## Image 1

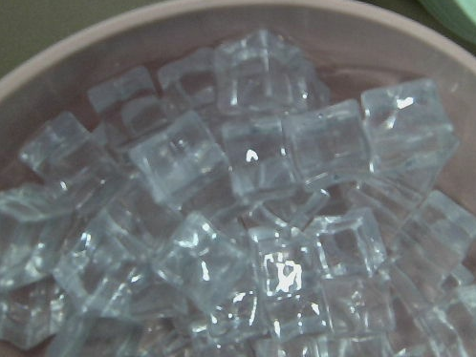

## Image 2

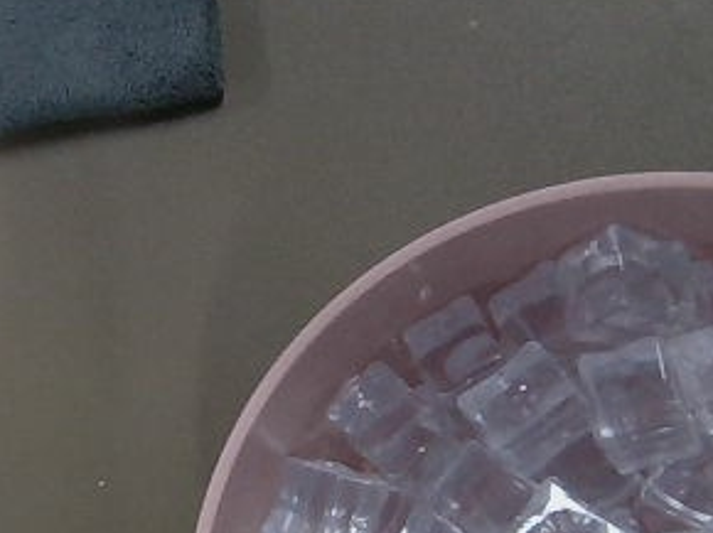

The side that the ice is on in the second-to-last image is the right.
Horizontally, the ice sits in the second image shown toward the right.
